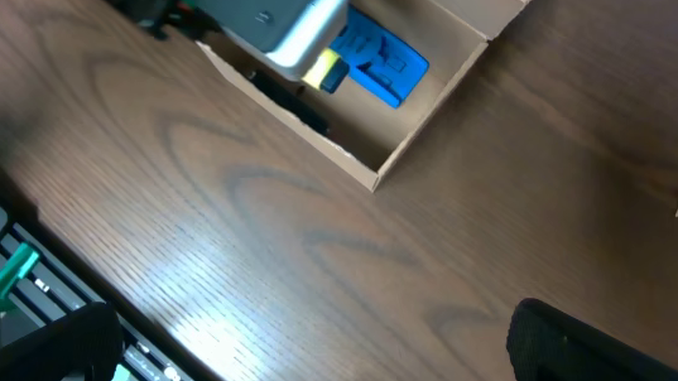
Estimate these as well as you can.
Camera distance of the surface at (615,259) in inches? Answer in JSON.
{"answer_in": 15.3}
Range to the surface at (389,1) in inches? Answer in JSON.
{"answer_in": 13.9}
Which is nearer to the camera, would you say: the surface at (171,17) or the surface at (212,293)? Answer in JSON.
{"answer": "surface at (171,17)"}
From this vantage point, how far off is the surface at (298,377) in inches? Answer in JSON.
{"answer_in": 15.0}
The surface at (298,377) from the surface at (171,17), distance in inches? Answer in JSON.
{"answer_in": 12.8}
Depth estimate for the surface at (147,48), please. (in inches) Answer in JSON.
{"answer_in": 16.6}
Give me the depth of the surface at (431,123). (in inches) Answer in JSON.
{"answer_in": 16.0}
